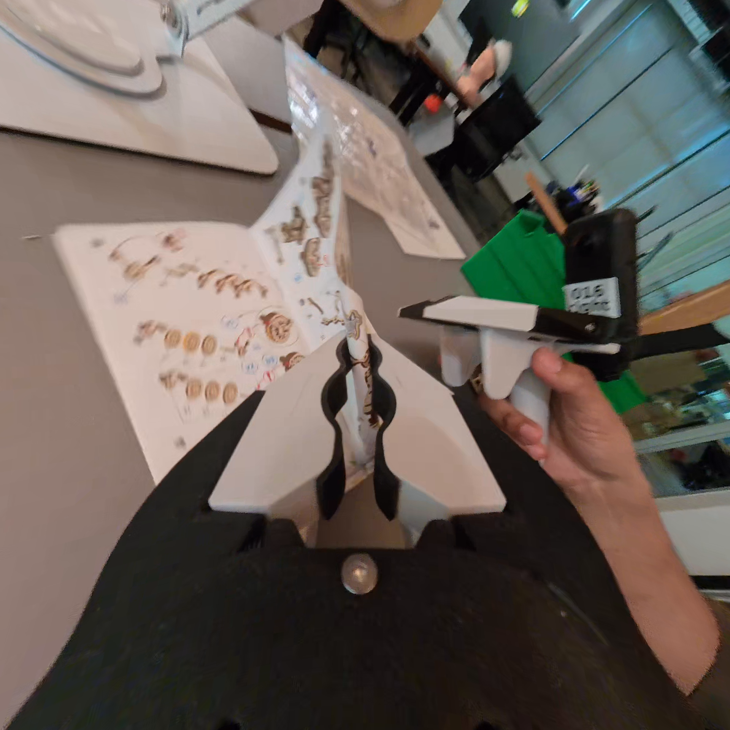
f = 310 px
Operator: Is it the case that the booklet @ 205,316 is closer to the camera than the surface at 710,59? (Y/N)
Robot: Y
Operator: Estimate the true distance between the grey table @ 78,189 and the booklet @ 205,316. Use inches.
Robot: 3.3 inches
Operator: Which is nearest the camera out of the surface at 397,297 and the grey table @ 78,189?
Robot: The grey table @ 78,189
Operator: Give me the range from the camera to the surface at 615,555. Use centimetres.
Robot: 23.6 centimetres
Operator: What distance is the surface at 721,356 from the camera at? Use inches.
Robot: 185.5 inches
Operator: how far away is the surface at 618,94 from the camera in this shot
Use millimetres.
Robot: 4964 millimetres
